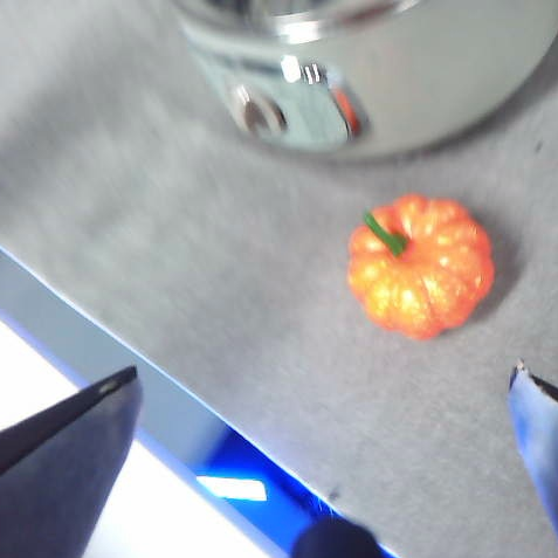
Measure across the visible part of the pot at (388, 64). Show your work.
Actual size ≈ 19.4 cm
Opposite edges: (206, 80), (527, 80)
Size in the image = 527 − 206 = 321 px
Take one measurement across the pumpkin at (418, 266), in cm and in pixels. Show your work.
Actual size ≈ 8.2 cm
Opposite edges: (369, 317), (469, 216)
Size in the image = √((469 − 369)² + (317 − 216)²) = 142 px
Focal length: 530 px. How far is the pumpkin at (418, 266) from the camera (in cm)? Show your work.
Depth = focal length × actual size / size in the image = 530 × 8.2 / 142 = 30.6 cm
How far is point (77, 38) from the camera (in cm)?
52.1
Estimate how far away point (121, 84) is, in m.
0.48
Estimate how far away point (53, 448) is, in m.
0.08
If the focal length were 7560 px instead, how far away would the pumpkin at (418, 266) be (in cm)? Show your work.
Depth = focal length × actual size / size in the image = 7560 × 8.2 / 142 = 436.6 cm
